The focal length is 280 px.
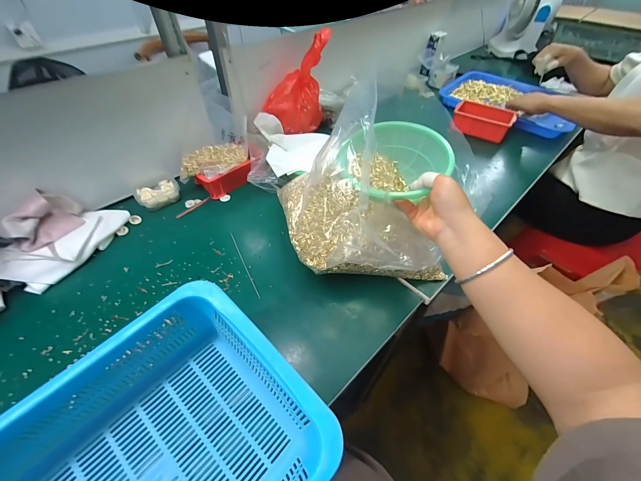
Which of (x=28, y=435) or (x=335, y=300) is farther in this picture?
(x=335, y=300)

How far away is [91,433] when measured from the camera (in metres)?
0.302

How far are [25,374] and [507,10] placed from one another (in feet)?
7.111

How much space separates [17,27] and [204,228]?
1.889 meters

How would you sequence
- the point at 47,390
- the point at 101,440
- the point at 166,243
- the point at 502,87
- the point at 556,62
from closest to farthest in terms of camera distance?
the point at 47,390 → the point at 101,440 → the point at 166,243 → the point at 556,62 → the point at 502,87

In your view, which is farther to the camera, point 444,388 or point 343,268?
point 444,388

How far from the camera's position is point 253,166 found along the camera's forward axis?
1.982 ft

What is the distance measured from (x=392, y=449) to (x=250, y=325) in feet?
3.357

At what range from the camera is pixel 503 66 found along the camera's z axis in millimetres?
1327

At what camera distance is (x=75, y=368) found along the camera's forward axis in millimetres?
263

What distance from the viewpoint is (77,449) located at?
295 millimetres

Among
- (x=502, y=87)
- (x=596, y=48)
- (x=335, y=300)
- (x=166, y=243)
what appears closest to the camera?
(x=335, y=300)

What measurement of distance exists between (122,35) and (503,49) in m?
2.244

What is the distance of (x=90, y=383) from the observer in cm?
28.3

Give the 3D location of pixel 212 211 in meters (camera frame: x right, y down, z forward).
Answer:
(-0.226, -0.061, 0.578)

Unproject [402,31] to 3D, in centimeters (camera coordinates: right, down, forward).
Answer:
(35.9, -91.6, 120.7)

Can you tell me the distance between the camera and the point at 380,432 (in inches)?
40.19

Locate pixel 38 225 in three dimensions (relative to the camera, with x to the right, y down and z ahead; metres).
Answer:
(-0.473, -0.026, 0.461)

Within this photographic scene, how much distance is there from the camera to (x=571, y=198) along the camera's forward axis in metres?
0.834

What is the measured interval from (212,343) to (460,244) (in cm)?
33.4

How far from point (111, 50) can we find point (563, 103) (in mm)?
1295

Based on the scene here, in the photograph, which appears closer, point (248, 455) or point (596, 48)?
point (248, 455)

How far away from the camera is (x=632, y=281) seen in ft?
2.257
